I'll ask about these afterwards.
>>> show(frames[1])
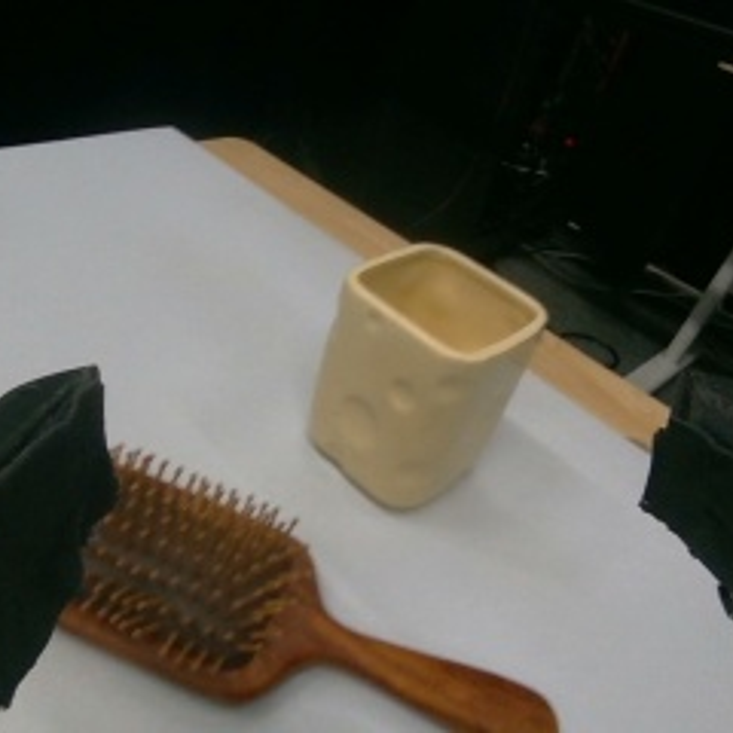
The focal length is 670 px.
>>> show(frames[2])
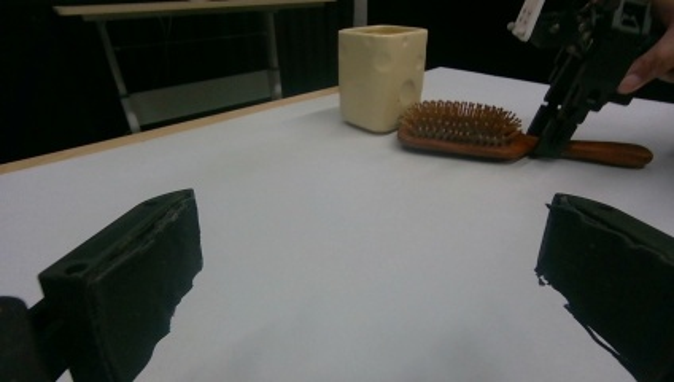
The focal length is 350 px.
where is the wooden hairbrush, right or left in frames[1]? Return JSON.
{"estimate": "left"}
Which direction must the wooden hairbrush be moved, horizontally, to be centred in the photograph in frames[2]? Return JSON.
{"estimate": "left"}
